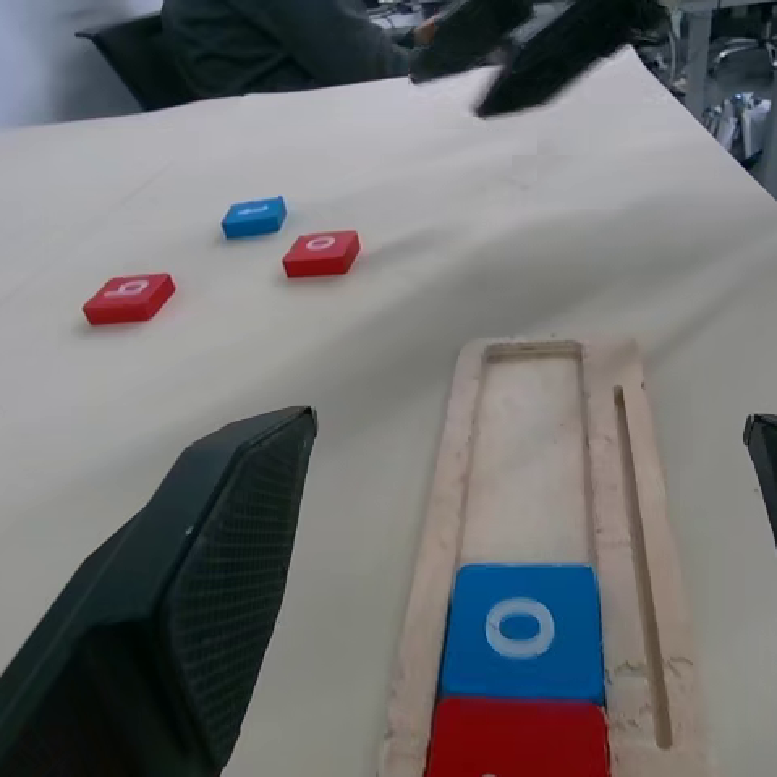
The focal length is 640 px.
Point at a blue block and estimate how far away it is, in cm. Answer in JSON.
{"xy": [523, 635], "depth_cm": 12.1}
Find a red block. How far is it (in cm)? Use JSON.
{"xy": [479, 735], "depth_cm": 10.7}
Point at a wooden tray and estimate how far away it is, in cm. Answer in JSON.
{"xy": [547, 470], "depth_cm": 16.4}
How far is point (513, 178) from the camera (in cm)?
35.2
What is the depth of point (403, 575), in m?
0.148
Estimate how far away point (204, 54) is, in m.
0.914
